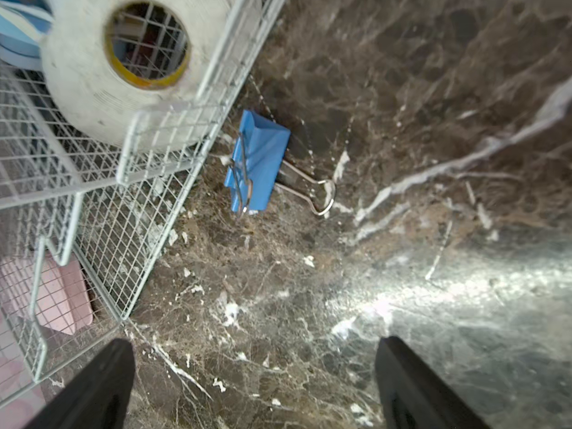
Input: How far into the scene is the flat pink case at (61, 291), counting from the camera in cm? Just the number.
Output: 35.2
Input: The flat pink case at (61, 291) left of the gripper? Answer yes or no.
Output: yes
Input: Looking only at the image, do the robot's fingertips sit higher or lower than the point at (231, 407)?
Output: higher
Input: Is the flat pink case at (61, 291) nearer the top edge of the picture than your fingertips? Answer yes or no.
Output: yes
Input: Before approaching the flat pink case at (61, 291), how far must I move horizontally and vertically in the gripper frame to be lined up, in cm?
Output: left: 22.0, down: 17.4
